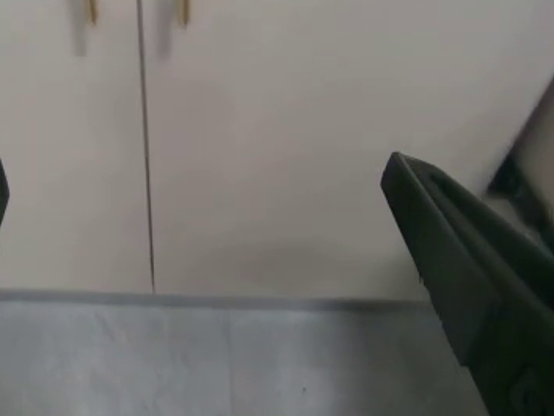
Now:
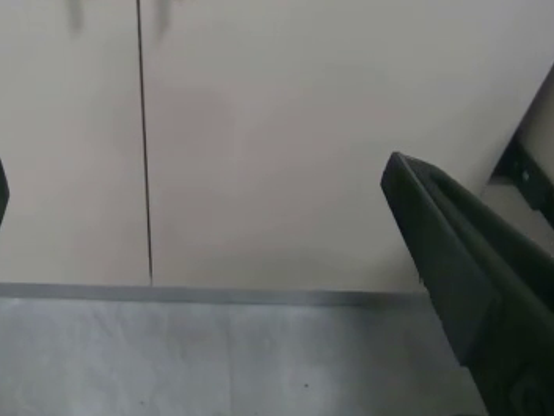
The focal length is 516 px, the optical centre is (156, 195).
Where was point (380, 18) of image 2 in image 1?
[378, 39]
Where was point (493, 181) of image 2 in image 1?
[489, 194]
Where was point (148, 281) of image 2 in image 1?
[150, 287]
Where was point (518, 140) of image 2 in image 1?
[513, 156]
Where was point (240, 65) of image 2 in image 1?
[241, 83]
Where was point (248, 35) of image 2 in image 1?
[249, 55]
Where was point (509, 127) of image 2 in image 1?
[504, 143]
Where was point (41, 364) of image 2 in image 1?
[45, 368]
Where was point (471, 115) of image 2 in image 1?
[467, 131]
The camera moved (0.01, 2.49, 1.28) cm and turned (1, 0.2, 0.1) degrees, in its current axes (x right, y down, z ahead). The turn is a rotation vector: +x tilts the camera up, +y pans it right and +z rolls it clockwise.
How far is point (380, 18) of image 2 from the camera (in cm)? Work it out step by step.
In image 1: (378, 39)
Lens distortion: small
Without the rotation = (378, 39) rotated by (-1, -0.2, -0.1) degrees = (374, 49)
Parallax in y = 49 − 18 = 31 px
Pixels from centre = 49 − 195 = -146 px
Depth = (focal length × move down − pixels from centre × move ahead) / parallax = (516 × 2.49 − (-146) × 1.28) / 31 = (1284.84 − (-186.88)) / 31 = 1471.72 / 31 = 47.5 cm
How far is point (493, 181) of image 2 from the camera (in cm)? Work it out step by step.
In image 1: (489, 194)
Lens distortion: small
Without the rotation = (489, 194) rotated by (-1, -0.2, -0.1) degrees = (486, 202)
Parallax in y = 202 − 181 = 21 px
Pixels from centre = 202 − 195 = 7 px
Depth = (focal length × move down − pixels from centre × move ahead) / parallax = (516 × 2.49 − 7 × 1.28) / 21 = (1284.84 − 8.96) / 21 = 1275.88 / 21 = 60.8 cm
